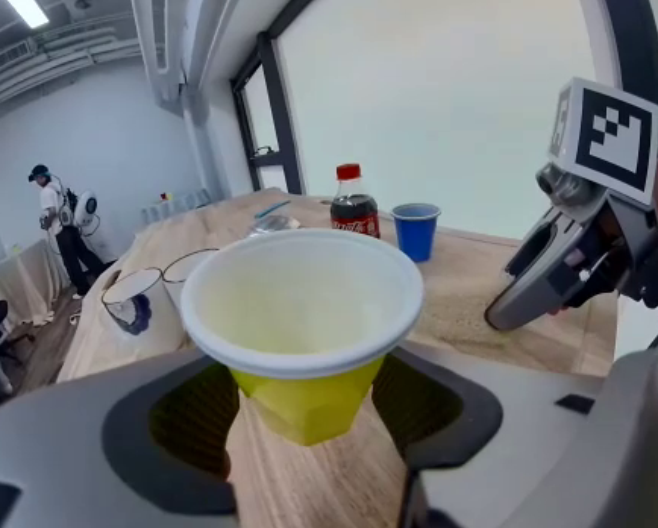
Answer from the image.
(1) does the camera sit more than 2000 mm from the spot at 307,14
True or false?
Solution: False.
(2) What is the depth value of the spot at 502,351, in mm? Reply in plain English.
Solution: Measured from the camera, the spot at 502,351 is 194 mm away.
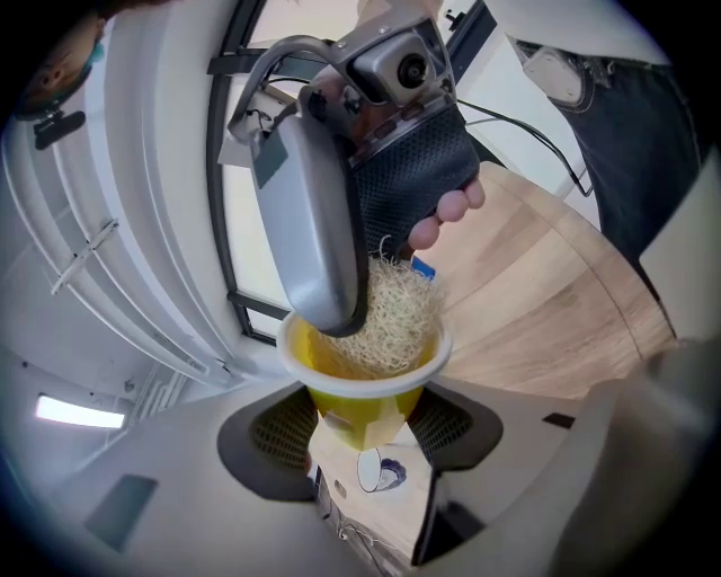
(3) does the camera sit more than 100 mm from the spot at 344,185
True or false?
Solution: False.
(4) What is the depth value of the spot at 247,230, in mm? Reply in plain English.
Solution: Measured from the camera, the spot at 247,230 is 968 mm away.
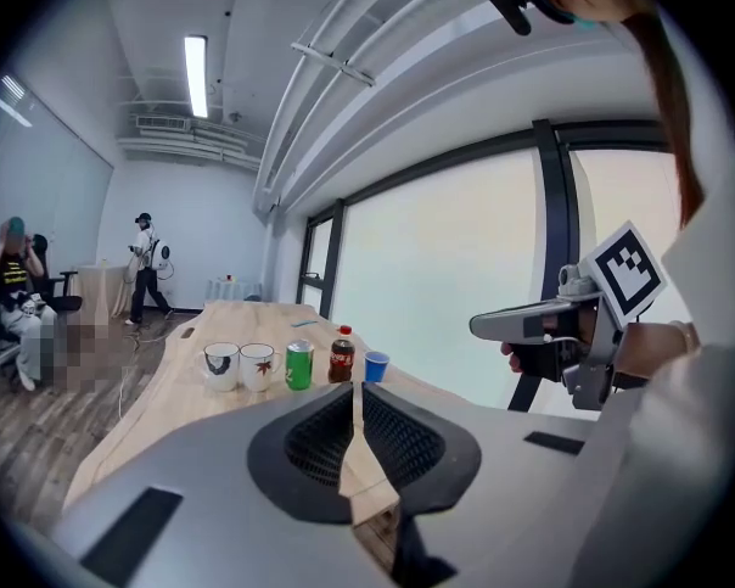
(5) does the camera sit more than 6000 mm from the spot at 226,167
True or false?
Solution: False.
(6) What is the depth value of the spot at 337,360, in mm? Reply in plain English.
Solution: Measured from the camera, the spot at 337,360 is 432 mm away.
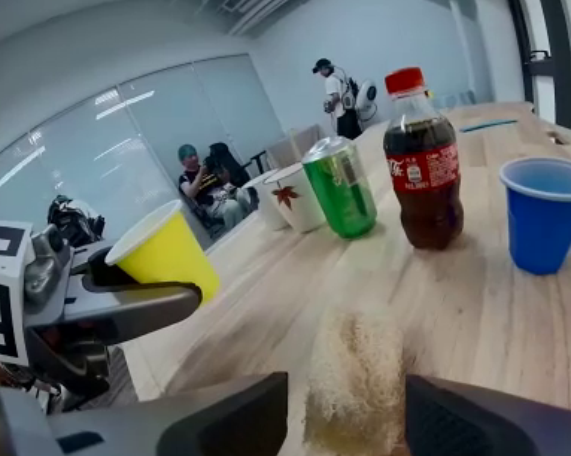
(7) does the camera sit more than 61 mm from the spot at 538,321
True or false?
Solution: True.
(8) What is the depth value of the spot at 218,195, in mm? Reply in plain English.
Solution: Measured from the camera, the spot at 218,195 is 2328 mm away.
